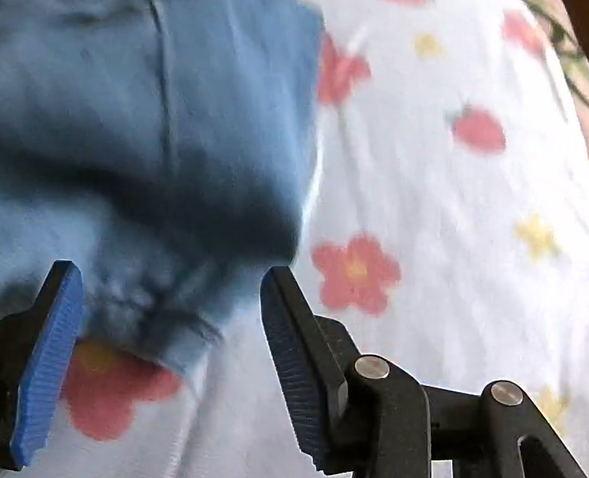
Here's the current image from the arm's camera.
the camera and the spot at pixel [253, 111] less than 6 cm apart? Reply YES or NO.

NO

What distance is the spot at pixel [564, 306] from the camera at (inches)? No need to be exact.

7 in

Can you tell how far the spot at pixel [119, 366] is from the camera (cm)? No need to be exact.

15 cm

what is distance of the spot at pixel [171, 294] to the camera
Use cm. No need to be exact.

14 cm

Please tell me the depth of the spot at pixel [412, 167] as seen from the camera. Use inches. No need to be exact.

8 in

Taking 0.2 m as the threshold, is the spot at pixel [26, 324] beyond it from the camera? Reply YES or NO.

NO

